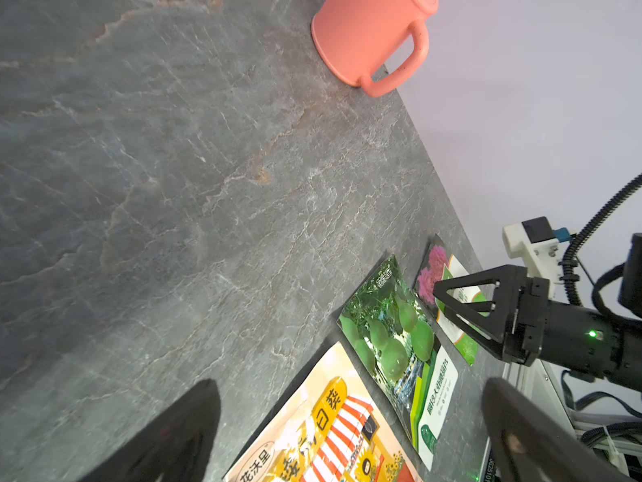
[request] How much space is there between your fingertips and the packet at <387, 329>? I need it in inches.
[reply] Looks like 8.0 inches.
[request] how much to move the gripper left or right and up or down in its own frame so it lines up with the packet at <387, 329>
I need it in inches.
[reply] Move the gripper 1.7 inches to the right and 4.8 inches down.
